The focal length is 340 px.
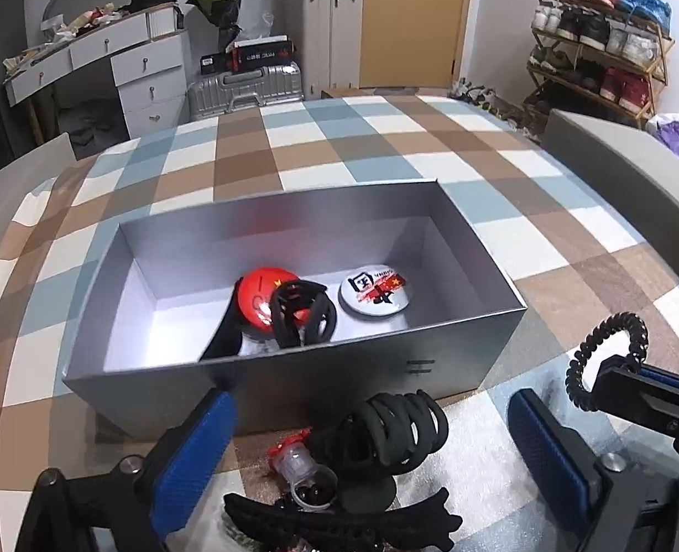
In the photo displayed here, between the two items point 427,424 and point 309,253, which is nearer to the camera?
point 427,424

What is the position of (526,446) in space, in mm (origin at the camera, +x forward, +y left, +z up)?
(79, -54, -49)

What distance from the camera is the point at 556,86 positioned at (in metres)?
1.243

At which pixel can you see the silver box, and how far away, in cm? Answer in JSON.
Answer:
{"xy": [426, 358], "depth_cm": 12.3}

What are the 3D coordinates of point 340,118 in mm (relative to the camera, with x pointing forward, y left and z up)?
(418, 2, 208)

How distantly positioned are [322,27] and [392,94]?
0.802 meters

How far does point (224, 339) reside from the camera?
0.167 meters

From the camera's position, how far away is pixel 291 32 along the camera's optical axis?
1401 mm

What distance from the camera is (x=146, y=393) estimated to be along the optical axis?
0.109 meters

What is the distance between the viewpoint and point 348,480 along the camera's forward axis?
0.370 ft

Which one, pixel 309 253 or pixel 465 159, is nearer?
pixel 309 253

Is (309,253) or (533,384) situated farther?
(309,253)

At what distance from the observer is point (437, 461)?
0.133 m

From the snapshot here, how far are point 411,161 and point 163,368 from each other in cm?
30.1

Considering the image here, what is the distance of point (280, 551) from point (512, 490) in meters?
0.105

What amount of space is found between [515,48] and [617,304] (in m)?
2.130

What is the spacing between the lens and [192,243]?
0.177 meters

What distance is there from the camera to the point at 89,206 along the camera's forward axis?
0.301m

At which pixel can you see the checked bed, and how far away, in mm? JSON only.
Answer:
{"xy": [564, 230], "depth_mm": 253}
